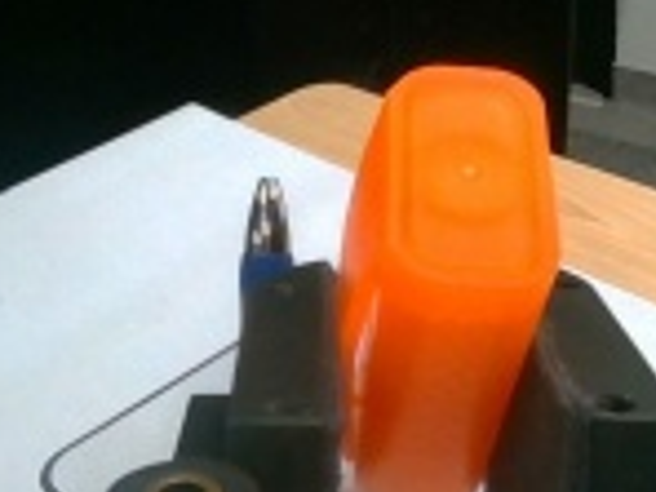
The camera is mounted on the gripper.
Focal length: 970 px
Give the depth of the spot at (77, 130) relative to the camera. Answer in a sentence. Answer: The z-distance from the camera to the spot at (77, 130) is 122.5 cm.
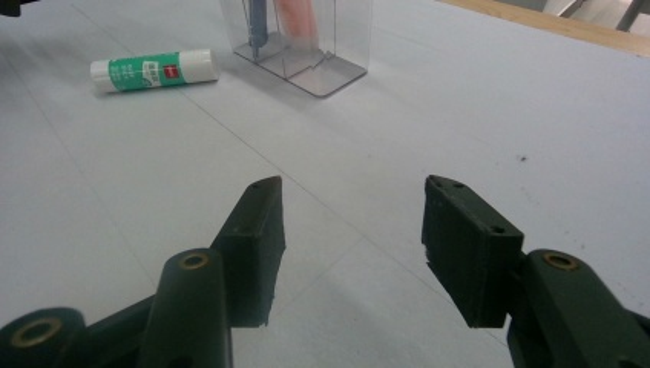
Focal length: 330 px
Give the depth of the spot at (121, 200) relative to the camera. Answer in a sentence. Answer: The z-distance from the camera to the spot at (121, 200) is 19.9 cm.
